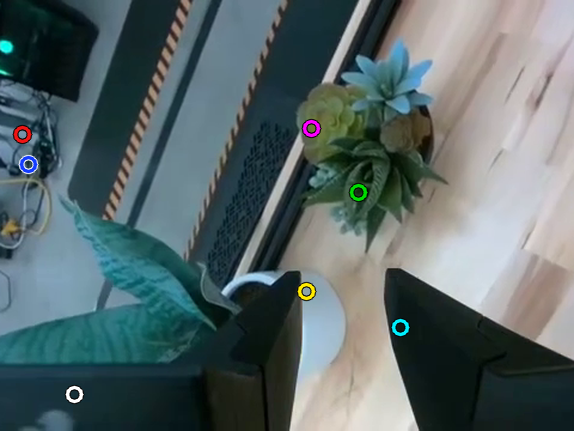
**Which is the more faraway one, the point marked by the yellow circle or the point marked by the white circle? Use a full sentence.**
Comparing the point marked by the white circle and the point marked by the yellow circle, the more distant object is the point marked by the yellow circle.

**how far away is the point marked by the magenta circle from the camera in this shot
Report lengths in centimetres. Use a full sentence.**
Seen from the camera, the point marked by the magenta circle lies at a depth of 30.4 centimetres.

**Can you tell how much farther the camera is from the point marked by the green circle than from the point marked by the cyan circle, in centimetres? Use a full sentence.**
Taking the point marked by the cyan circle as the reference, the point marked by the green circle is farther away by 17.0 centimetres.

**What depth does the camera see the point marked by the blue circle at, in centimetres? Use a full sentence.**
As far as I can tell, the point marked by the blue circle is 258.2 centimetres from the camera.

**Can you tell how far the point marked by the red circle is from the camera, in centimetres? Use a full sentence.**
The depth of the point marked by the red circle is 261.0 centimetres.

